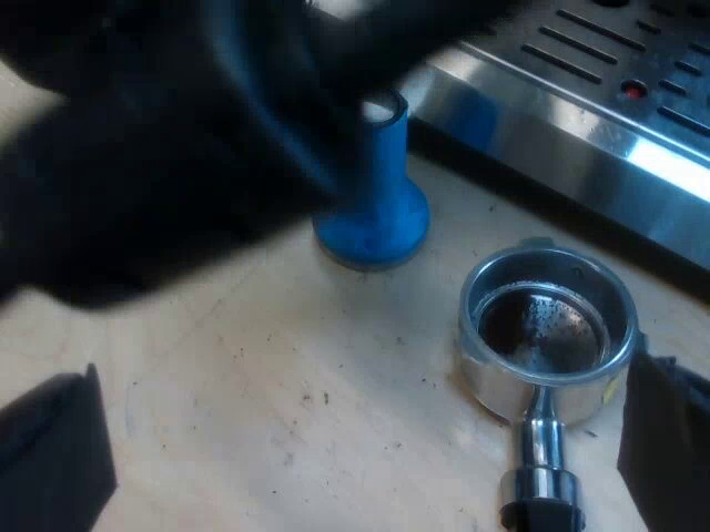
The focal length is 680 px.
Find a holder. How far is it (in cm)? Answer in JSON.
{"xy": [549, 333], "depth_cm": 24.7}
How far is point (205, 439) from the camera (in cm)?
24.1
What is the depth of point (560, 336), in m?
0.246
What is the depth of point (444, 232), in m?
0.297
